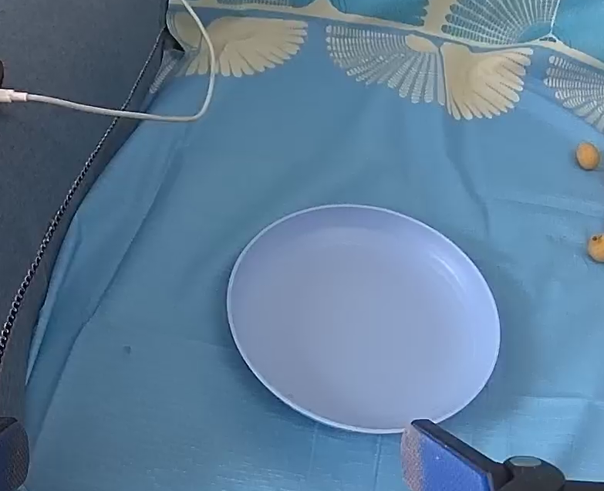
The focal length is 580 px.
- Give me the range from the camera to pixel (164, 274).
a) 425 mm
b) 700 mm
- a)
- Give me the range from the camera to pixel (156, 66).
a) 610 mm
b) 161 mm
c) 82 mm
d) 313 mm
- a)
- Give me the range from the camera to pixel (372, 438).
a) 350 mm
b) 91 mm
c) 178 mm
d) 686 mm
- a)
- Give me the range from the camera to pixel (206, 195).
a) 331 mm
b) 485 mm
- b)
- Give me the range from the camera to pixel (557, 355).
a) 573 mm
b) 809 mm
c) 406 mm
d) 1143 mm
- c)
- Give me the range from the camera to pixel (252, 400).
a) 362 mm
b) 692 mm
c) 99 mm
d) 189 mm
- a)
- In three-dimensional space, how far apart are pixel (252, 400) and pixel (372, 438)?
a) 82 mm
b) 45 mm
- a)
